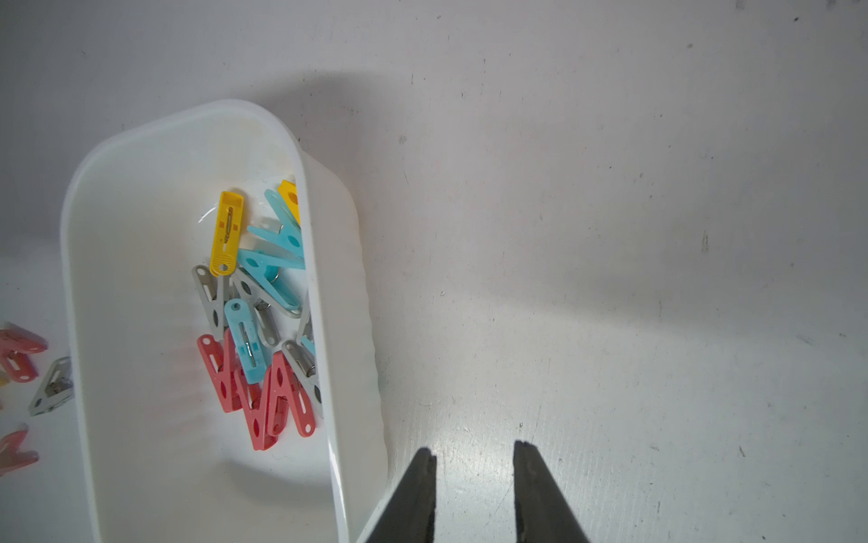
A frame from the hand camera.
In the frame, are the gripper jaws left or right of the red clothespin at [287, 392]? Right.
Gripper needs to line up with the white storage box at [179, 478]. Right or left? Left.
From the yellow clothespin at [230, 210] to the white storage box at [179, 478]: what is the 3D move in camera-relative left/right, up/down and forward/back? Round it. 3 cm left, 16 cm down, 1 cm back.
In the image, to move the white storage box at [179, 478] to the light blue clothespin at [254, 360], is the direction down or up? Up.
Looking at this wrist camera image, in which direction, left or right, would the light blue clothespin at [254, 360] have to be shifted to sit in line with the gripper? Right.
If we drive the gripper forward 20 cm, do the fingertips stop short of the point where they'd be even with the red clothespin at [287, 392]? No.
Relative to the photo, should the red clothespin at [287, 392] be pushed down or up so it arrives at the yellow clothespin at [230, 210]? Up.
